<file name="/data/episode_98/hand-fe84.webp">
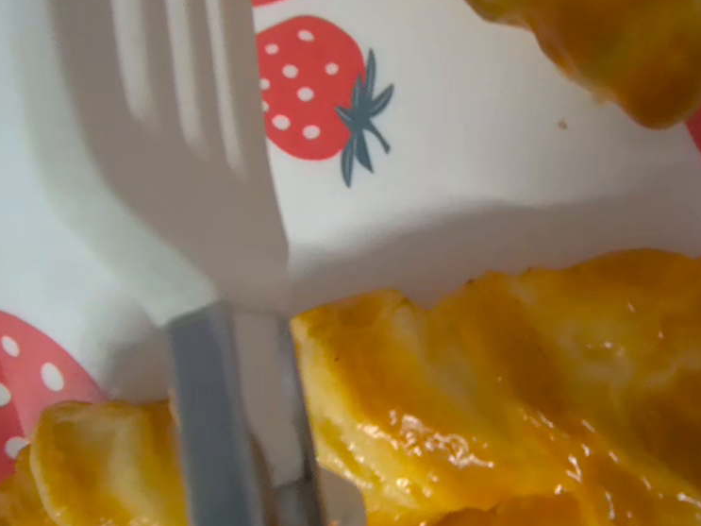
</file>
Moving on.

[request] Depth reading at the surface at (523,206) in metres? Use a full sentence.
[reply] Relative to the camera, the surface at (523,206) sits at a depth of 0.143 m.
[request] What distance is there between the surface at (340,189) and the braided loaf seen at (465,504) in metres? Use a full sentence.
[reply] The estimated distance from the braided loaf seen at (465,504) to the surface at (340,189) is 0.076 m.
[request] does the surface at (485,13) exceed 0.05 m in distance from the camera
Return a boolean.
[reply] true
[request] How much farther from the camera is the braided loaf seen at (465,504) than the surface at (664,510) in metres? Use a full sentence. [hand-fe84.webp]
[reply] How much farther the braided loaf seen at (465,504) is than the surface at (664,510) from the camera: 0.028 m.
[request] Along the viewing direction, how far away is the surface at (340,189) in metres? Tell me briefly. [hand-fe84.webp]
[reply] The surface at (340,189) sits 0.163 m from the camera.
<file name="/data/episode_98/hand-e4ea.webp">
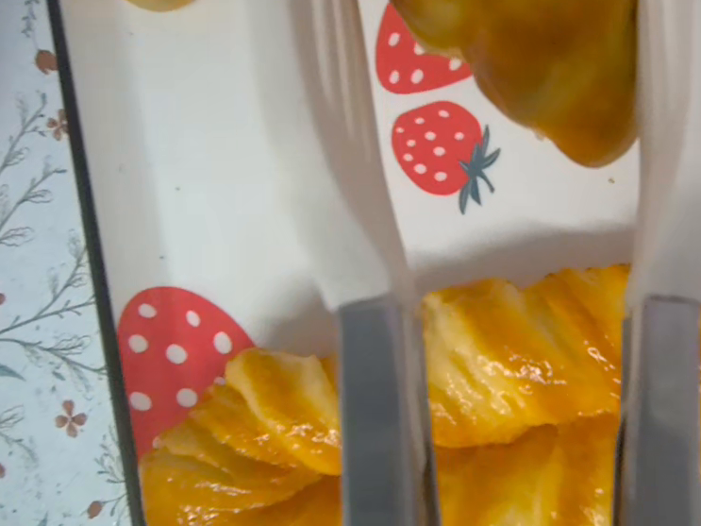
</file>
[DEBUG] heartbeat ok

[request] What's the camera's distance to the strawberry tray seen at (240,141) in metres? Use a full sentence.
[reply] Seen from the camera, the strawberry tray seen at (240,141) lies at a depth of 0.268 m.
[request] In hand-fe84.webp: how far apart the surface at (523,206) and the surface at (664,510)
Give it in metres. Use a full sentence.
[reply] The distance separating the surface at (523,206) and the surface at (664,510) is roughly 0.068 m.
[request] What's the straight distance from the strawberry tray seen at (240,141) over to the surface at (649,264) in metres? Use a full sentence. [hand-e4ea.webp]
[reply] The strawberry tray seen at (240,141) and the surface at (649,264) are 0.224 m apart.
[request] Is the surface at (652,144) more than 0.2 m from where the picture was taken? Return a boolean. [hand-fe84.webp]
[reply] false
